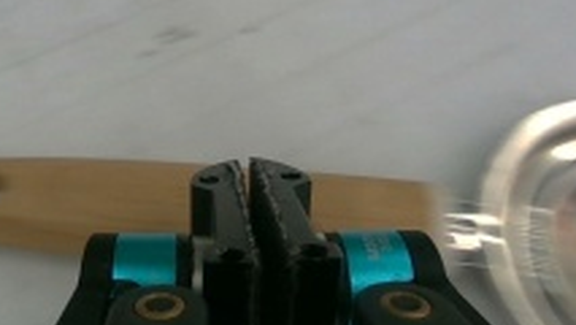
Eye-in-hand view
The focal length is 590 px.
Operator: what depth is point (323, 96) at
Robot: Close to 6.2 inches.
Operator: How far from the camera would you say point (531, 69) is?
Robot: Depth: 6.7 inches.
Operator: Estimate the camera's range to point (401, 20).
Robot: 6.8 inches.
Operator: camera to point (544, 166) distance pls
Robot: Around 6.2 inches.
Operator: distance camera point (480, 228)
Robot: About 5.7 inches from the camera.
Operator: Find the depth of point (187, 71).
Robot: Looks like 6.1 inches.
